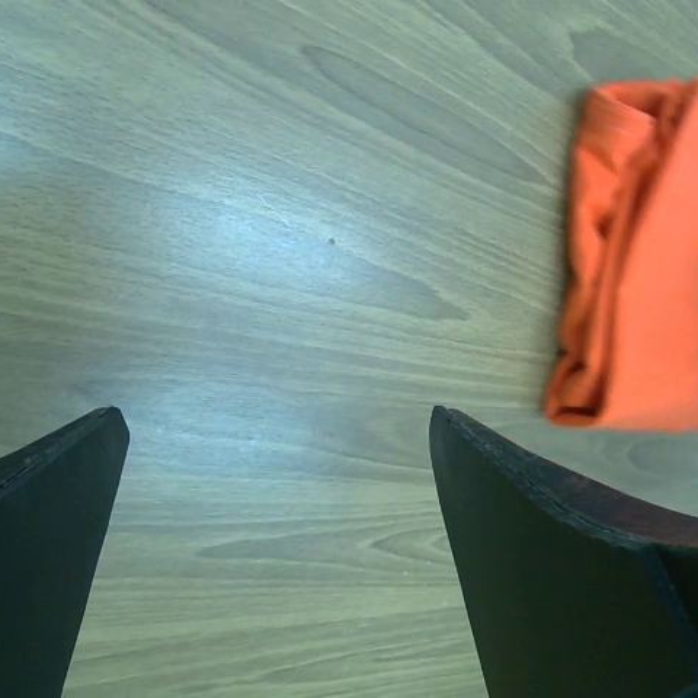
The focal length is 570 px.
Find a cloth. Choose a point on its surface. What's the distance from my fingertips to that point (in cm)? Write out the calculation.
Where the fingertips would meet: at (276, 419), depth ≈ 14.9 cm
Cloth: at (659, 335), depth ≈ 34.6 cm
Ahead = object depth - fingertip depth = 34.6 - 14.9 = 19.7 cm
Right of the fingertips ≈ 22.7 cm
Down from the fingertips ≈ -3.0 cm
Distance = sqrt(ahead^2 + right^2 + down^2) = sqrt(19.7^2 + 22.7^2 + (-3.0)^2) = 30.2 cm
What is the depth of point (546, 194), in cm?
30.2
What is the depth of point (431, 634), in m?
0.34
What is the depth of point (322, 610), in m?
0.29
